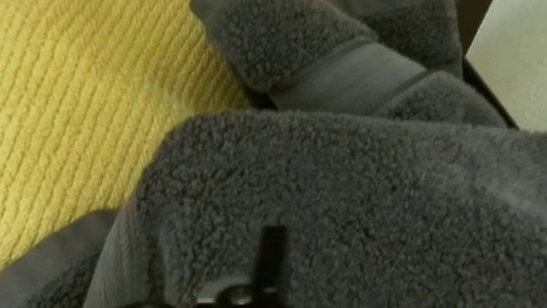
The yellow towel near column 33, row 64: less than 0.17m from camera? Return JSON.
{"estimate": false}

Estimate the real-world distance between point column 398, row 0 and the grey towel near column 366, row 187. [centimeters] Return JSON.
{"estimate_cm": 16.7}

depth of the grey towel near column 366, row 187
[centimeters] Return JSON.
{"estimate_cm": 19.9}

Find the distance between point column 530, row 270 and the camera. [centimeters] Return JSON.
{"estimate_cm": 17.1}

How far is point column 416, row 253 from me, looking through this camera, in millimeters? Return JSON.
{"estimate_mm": 185}

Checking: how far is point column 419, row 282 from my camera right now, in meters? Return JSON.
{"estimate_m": 0.181}

